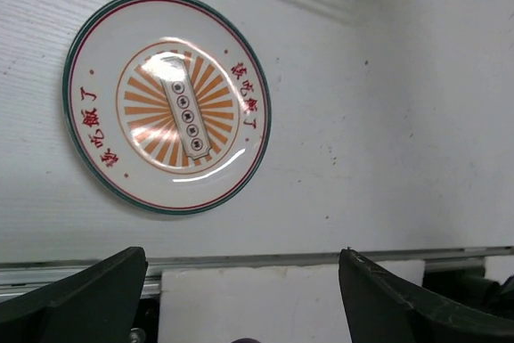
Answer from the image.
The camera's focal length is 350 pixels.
What is the depth value of the plate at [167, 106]? [centimeters]
Answer: 29.4 centimetres.
Estimate how far the plate sits to the left or right of the gripper tips. [centimeters]
Answer: Probably 6.8 centimetres to the left.
